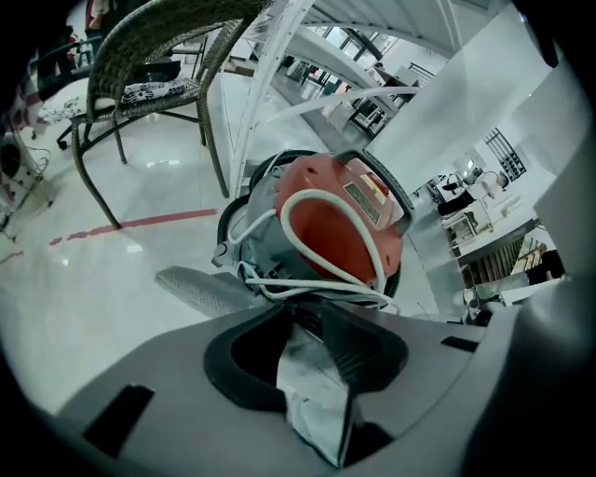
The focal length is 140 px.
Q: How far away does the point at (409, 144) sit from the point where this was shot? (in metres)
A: Its depth is about 0.352 m.
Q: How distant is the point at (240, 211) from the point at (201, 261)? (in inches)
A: Best guess: 9.5 in.
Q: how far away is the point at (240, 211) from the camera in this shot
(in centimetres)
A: Depth: 53.4 cm.
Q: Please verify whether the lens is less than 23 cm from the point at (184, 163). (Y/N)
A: N
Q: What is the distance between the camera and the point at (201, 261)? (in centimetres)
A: It's 40.2 cm away.
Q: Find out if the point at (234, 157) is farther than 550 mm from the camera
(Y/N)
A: N
